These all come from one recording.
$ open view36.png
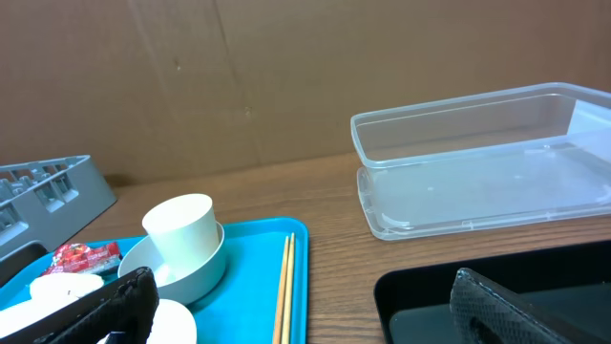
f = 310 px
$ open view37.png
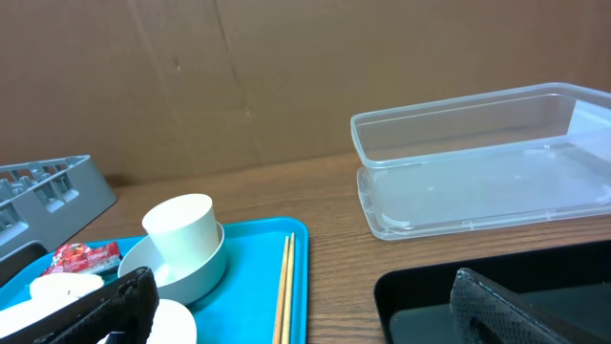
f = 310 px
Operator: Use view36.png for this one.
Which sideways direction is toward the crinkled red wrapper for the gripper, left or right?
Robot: left
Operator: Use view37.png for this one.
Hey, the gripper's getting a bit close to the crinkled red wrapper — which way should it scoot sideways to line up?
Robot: left
